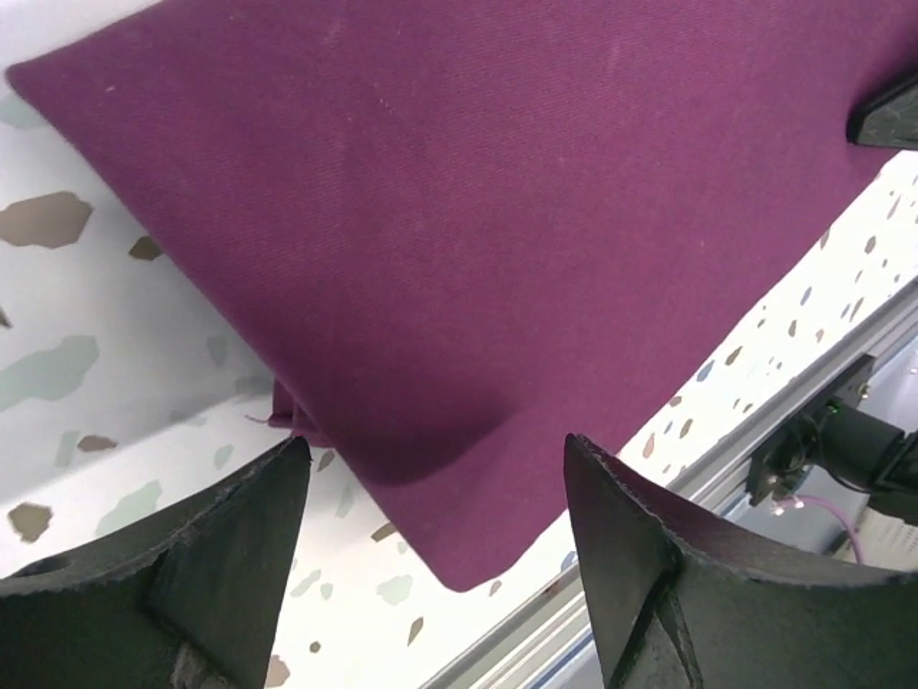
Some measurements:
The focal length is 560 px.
**Question:** What forward advance puts the fingertips level with the deep plum-purple cloth sheet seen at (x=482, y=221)?
**Answer:** 3.7cm.

**Question:** So is the deep plum-purple cloth sheet left of the fingers, or right of them?
**Answer:** Right.

